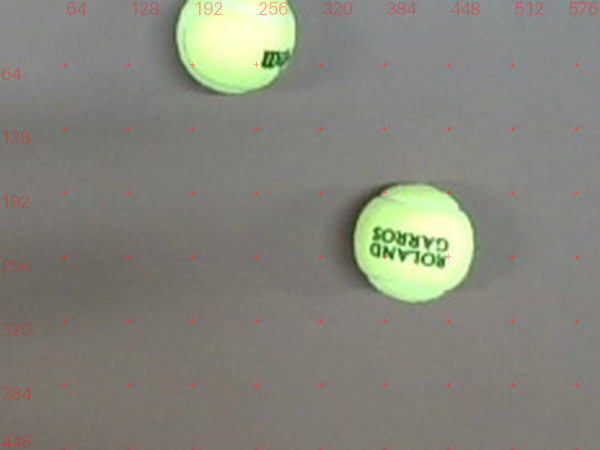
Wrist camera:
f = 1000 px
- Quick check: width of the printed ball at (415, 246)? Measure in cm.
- The width of the printed ball at (415, 246) is 6.8cm.
